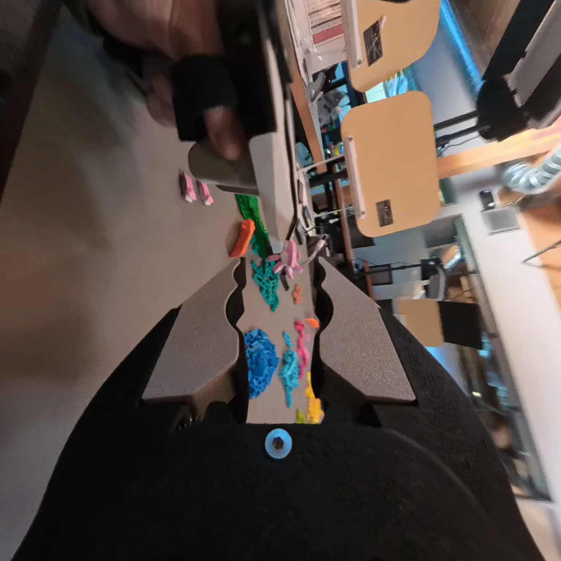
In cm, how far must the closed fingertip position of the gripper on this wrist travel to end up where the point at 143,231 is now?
9.9

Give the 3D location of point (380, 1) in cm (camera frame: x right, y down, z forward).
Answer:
(21.6, -60.2, 50.9)

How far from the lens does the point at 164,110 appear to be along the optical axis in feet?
0.487

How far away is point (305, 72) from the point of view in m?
0.663

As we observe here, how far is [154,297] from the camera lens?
164 mm

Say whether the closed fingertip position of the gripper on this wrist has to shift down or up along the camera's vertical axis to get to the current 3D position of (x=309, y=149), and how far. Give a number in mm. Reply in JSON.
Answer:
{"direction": "up", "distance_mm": 435}

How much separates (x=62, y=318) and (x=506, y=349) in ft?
14.473

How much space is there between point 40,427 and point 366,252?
427.9 centimetres

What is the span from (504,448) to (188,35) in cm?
467.3

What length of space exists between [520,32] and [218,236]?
38.17 inches

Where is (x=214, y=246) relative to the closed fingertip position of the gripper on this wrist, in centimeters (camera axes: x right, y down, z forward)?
(-6.8, -2.2, 9.0)

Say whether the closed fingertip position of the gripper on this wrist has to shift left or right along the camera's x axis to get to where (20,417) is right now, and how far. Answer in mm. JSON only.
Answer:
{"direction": "left", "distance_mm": 104}

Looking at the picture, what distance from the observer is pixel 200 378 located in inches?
2.67

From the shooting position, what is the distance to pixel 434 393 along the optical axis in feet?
0.208

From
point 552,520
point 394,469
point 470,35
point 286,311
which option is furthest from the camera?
point 470,35

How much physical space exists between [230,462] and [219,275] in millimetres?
81

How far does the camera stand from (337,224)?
7.129 ft

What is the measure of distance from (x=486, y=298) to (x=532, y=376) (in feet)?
3.483

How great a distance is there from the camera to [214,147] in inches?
5.31

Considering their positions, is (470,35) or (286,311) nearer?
(286,311)

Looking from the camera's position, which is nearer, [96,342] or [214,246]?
[96,342]

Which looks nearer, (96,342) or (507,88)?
(96,342)

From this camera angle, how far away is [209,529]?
4.0 centimetres

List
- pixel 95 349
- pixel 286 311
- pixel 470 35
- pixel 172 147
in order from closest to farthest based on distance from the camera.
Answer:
pixel 95 349 < pixel 172 147 < pixel 286 311 < pixel 470 35

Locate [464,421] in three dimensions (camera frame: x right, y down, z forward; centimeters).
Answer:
(4.5, 3.4, 5.7)

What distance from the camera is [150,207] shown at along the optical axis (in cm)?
17.4

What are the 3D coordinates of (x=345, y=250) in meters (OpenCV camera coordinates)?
(0.542, -0.253, 1.972)
